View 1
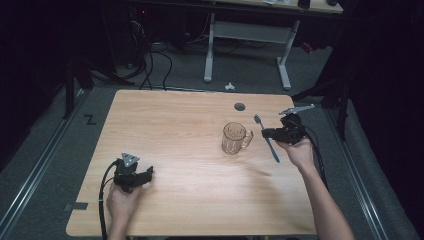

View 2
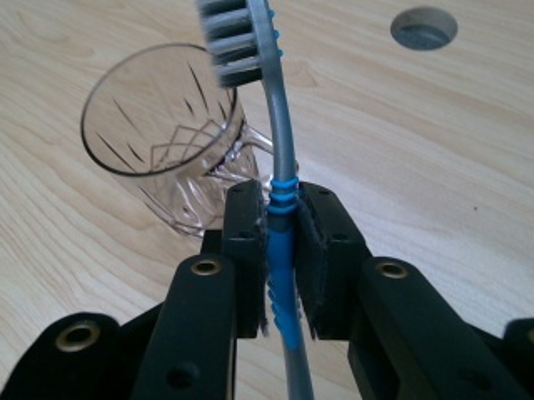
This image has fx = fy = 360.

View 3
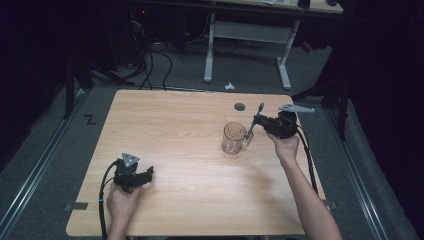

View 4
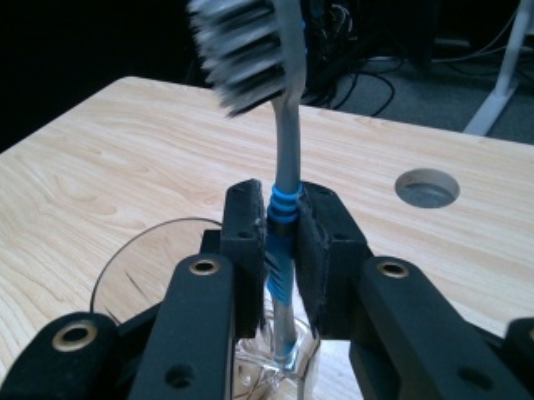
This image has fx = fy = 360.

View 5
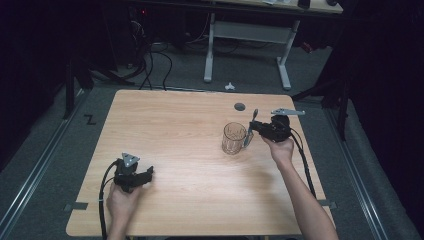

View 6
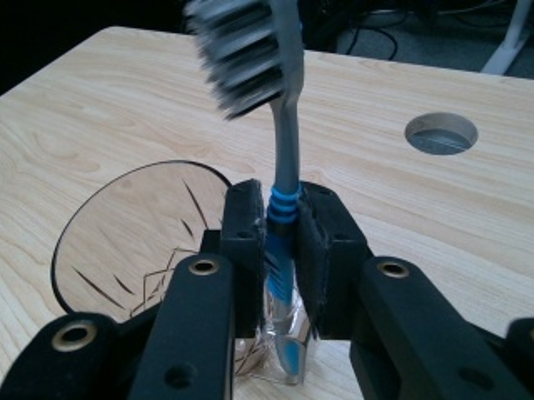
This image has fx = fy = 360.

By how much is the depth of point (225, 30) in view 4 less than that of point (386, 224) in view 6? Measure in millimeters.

167 millimetres

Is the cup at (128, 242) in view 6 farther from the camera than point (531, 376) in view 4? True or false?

True

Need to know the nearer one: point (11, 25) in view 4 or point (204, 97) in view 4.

Point (204, 97) in view 4

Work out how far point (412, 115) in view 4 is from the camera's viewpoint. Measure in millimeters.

1463 millimetres

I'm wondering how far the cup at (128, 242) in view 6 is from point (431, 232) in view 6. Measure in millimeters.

178 millimetres

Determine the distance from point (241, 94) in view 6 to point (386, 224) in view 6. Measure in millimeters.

187 millimetres

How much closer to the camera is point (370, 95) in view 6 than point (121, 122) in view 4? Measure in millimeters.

186 millimetres

